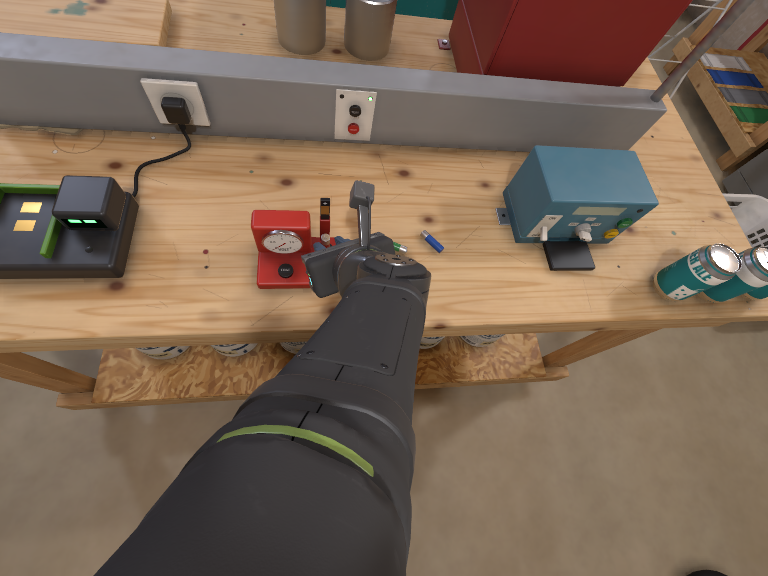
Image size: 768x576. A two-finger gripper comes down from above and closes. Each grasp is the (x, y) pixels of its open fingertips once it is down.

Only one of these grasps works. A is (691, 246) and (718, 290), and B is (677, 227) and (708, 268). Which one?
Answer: A

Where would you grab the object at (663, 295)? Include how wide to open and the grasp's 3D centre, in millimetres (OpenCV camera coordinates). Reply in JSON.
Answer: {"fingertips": [[690, 246], [725, 288]], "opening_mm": 86, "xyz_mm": [552, -36, 640]}

